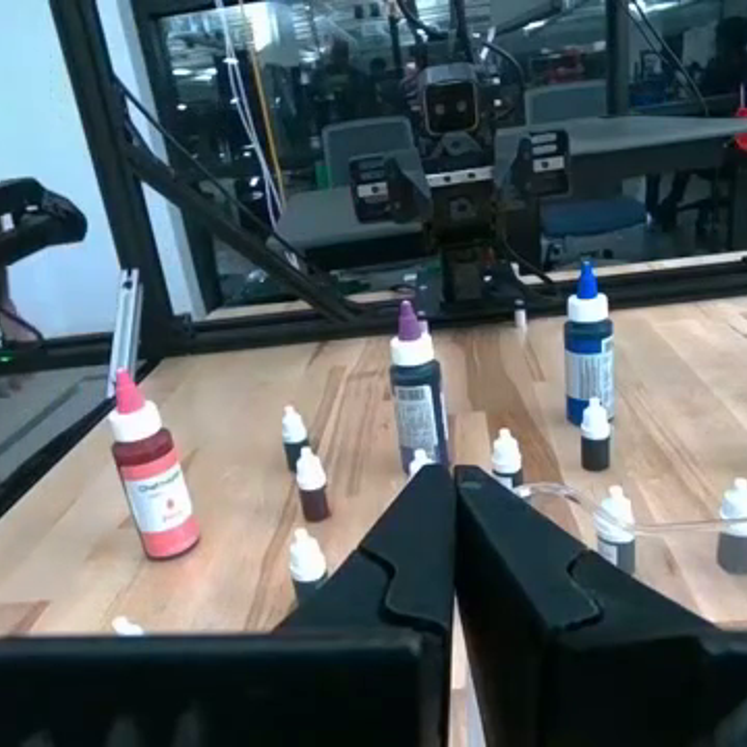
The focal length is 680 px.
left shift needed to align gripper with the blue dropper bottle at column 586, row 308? no
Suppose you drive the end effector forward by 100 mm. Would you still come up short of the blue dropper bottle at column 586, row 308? yes
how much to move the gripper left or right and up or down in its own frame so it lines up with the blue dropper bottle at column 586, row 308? right: 122 mm, down: 65 mm
